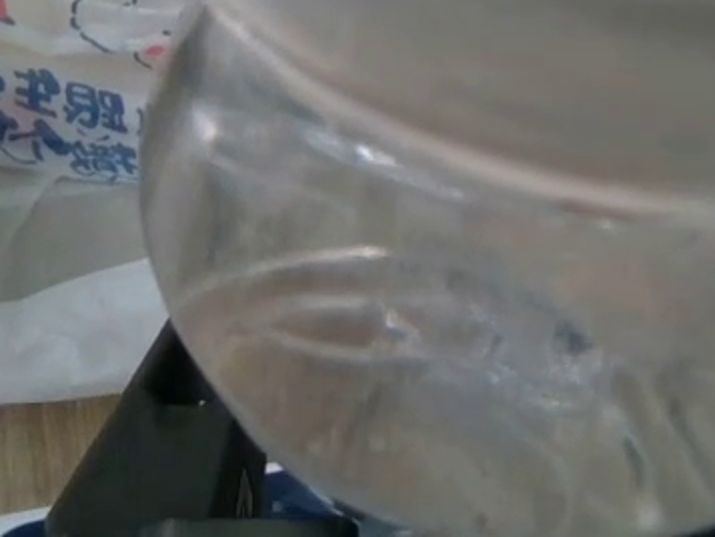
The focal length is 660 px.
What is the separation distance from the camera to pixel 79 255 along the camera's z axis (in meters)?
0.27

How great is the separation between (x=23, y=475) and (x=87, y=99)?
0.19m

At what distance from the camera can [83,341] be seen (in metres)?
0.20

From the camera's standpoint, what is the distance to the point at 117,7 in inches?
12.28

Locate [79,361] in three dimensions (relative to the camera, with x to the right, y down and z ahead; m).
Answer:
(-0.083, 0.027, 0.197)

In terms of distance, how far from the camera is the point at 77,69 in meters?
0.32

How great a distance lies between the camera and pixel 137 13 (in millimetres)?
312

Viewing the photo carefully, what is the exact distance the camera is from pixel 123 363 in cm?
20.7

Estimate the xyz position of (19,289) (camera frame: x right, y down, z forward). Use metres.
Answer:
(-0.124, 0.007, 0.242)

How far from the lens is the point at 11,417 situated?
213 millimetres

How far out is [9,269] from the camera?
0.25 meters

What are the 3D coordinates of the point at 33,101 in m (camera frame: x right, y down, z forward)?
(-0.147, -0.076, 0.293)

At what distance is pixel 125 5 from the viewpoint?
1.022ft
